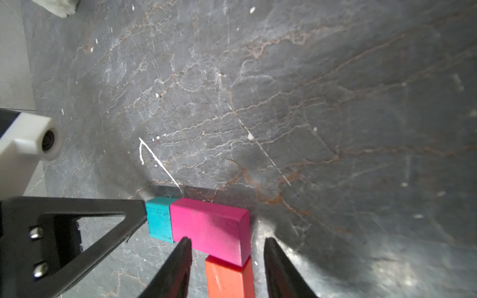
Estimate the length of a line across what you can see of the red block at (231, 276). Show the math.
Real span ~ 3.1 cm
Opposite edges: (206, 276), (253, 276)
Span in pixels = 253 - 206 = 47 px
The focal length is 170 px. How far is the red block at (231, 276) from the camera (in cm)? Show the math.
Depth = focal length * real span / span in pixels = 170 * 3.1 / 47 = 11.2 cm
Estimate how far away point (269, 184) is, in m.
0.103
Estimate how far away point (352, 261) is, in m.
0.085
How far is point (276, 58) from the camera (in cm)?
9.5
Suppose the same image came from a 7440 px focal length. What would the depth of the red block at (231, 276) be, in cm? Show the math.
Depth = focal length * real span / span in pixels = 7440 * 3.1 / 47 = 490.7 cm
